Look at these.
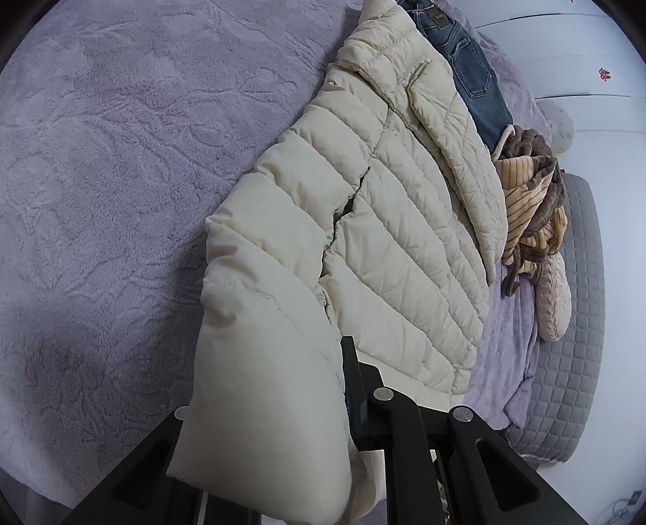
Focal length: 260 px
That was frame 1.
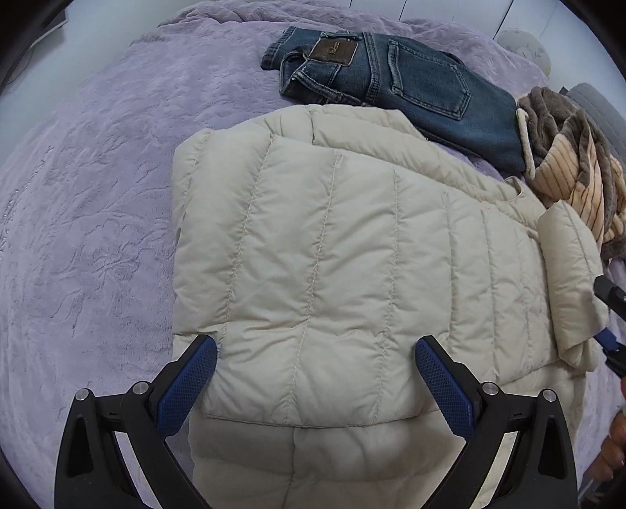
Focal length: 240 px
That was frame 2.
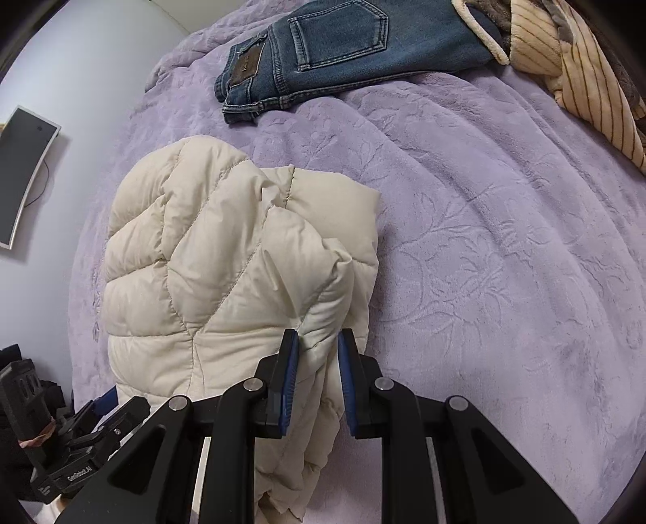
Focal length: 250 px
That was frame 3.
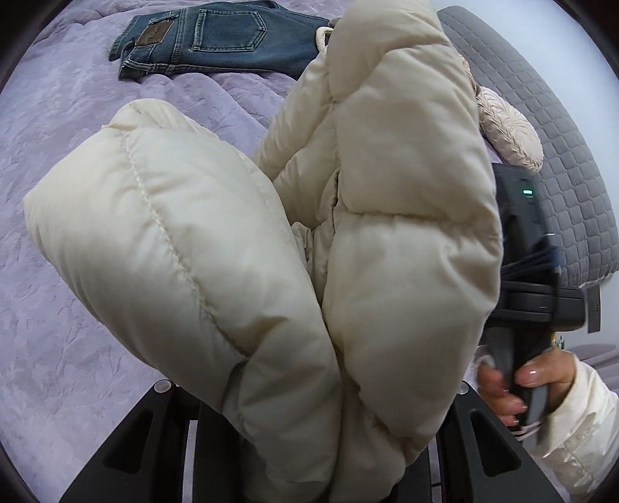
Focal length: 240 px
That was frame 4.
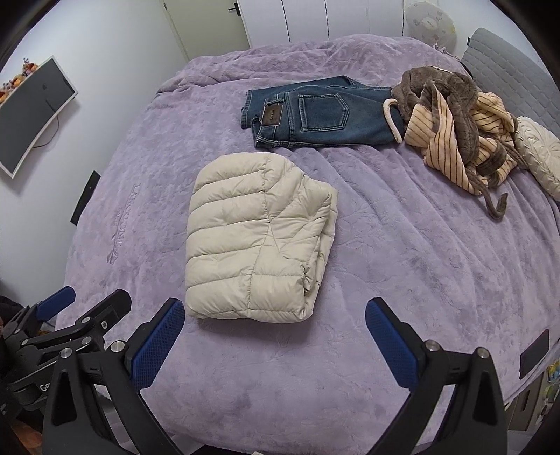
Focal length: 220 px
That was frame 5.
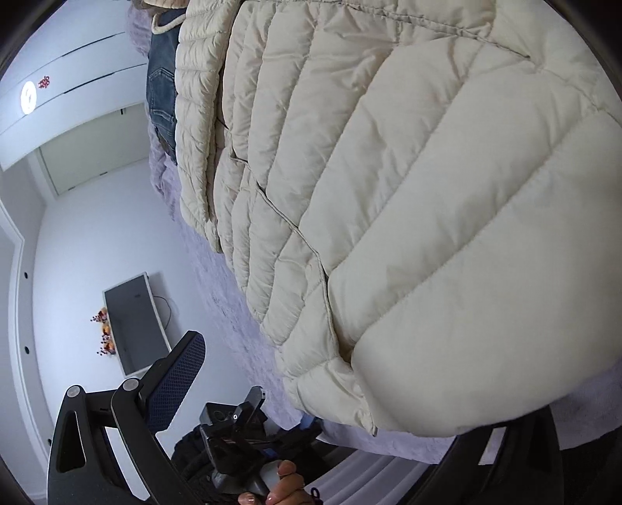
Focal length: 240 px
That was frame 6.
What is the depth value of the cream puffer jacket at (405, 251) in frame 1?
0.184 meters.
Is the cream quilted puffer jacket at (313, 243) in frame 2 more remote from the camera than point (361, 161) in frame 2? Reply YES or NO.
NO.
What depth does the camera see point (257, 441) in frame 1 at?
0.046 meters.
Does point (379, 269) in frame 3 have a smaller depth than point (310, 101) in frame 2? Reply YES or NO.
YES.
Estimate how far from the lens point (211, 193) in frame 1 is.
0.122 meters.
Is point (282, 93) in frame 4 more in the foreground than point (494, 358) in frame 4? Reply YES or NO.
NO.
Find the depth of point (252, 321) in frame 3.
0.118 meters.
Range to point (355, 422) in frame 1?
0.066 meters.
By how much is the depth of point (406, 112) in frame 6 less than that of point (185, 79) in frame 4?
0.176 meters.
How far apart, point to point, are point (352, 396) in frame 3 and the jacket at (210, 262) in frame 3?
0.093 meters.
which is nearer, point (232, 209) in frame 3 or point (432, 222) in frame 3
Point (232, 209) in frame 3.
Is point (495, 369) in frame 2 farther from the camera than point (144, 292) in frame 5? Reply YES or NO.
NO.
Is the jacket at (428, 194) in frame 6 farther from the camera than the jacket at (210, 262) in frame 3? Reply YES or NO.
NO.
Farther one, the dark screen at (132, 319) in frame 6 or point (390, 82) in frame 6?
The dark screen at (132, 319) in frame 6.
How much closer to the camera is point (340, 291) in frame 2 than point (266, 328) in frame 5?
0.215 meters.
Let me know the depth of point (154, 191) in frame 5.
0.537 meters.
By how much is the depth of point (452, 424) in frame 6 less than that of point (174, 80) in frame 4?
0.169 meters.
